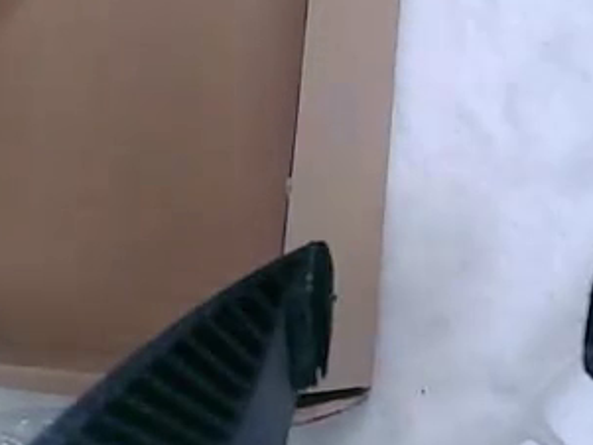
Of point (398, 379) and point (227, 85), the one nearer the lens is point (398, 379).
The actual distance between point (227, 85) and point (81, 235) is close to 2.2 inches.
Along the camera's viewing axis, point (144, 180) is 9.4 inches out.
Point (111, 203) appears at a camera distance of 9.6 inches.
